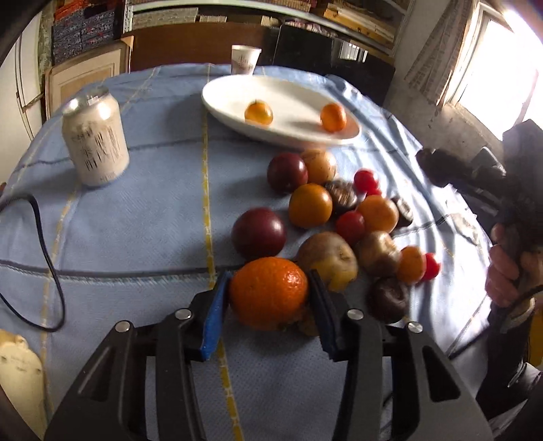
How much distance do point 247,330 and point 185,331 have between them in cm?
6.4

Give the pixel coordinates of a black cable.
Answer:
(42, 245)

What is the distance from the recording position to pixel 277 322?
0.097m

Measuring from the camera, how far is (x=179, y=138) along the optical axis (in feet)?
0.751

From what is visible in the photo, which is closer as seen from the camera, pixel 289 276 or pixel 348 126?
pixel 289 276

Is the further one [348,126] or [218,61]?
[218,61]

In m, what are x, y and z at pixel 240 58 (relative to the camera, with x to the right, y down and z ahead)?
(-0.064, -0.384, 0.369)

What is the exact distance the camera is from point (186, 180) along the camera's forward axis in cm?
19.2

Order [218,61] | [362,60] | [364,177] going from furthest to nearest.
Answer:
[362,60] > [218,61] > [364,177]

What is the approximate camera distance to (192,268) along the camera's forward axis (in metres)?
0.144

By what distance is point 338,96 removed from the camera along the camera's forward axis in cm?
47.9

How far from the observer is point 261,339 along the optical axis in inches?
4.83

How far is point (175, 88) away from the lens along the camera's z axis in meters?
0.332

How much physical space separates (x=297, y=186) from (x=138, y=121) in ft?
0.842

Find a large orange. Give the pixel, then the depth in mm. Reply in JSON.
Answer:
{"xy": [268, 292], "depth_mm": 97}

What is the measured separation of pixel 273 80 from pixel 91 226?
1.313ft

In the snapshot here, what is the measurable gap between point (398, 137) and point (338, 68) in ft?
3.480

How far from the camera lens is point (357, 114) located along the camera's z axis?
414 mm

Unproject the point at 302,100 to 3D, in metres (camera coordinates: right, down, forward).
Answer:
(0.067, -0.245, 0.362)

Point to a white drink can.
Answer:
(95, 141)
